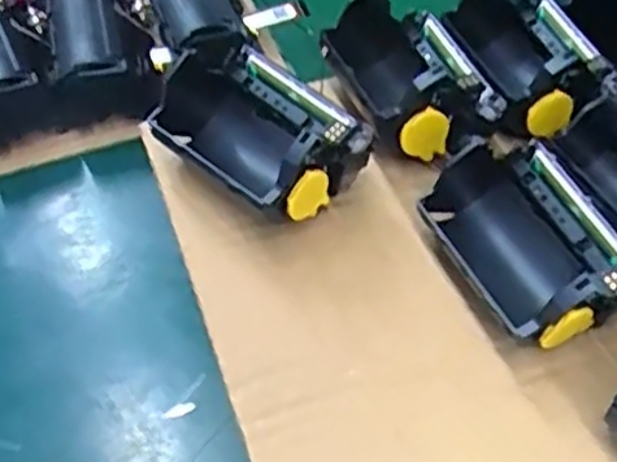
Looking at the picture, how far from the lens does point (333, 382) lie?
0.260 metres

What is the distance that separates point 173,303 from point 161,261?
0.075ft

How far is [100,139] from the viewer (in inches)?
14.96

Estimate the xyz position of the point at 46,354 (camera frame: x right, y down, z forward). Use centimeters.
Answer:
(-10.9, 5.1, 32.0)

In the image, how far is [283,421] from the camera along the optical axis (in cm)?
25.3

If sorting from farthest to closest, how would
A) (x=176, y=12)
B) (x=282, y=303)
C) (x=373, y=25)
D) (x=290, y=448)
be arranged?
(x=176, y=12) → (x=373, y=25) → (x=282, y=303) → (x=290, y=448)

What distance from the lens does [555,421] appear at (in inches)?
10.48

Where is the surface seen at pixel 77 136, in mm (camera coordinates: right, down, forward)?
(-113, -46, 377)

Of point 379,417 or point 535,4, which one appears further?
point 535,4

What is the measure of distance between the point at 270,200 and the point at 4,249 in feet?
0.486

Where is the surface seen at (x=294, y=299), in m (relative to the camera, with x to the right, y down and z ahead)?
(-0.005, 0.024, 0.276)

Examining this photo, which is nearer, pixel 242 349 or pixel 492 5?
pixel 242 349

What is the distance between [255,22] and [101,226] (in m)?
0.134

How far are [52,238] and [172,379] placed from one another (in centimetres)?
9.1

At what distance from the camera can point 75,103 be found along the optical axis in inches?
14.14

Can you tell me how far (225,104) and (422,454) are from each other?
154 mm

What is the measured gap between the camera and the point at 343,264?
29.1cm

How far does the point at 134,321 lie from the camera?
13.11 inches

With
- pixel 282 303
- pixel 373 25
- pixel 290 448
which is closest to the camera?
pixel 290 448

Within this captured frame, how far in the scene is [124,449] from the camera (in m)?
0.299

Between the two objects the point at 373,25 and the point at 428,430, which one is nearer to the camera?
the point at 428,430

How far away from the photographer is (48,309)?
0.333 metres

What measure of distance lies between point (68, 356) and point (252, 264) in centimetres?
9.7
